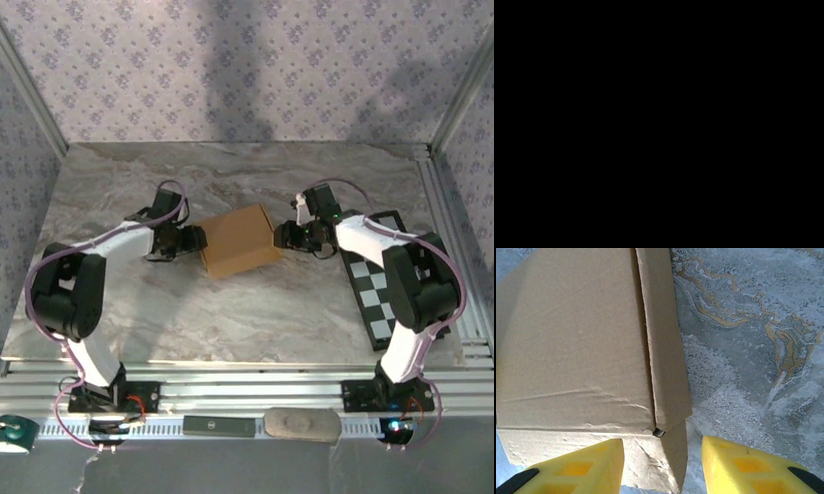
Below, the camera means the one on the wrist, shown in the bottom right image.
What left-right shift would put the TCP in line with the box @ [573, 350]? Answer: Estimate: 5.7cm left.
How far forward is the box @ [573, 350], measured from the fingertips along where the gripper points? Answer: About 5.3cm.
